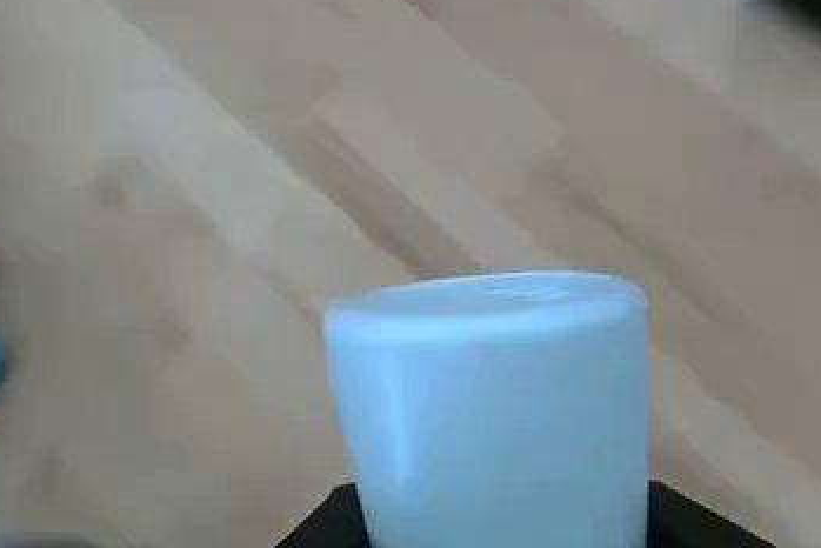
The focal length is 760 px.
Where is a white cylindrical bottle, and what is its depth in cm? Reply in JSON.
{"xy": [490, 384], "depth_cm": 8.2}
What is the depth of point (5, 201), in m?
0.406
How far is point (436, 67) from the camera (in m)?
0.346
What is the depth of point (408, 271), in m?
0.342
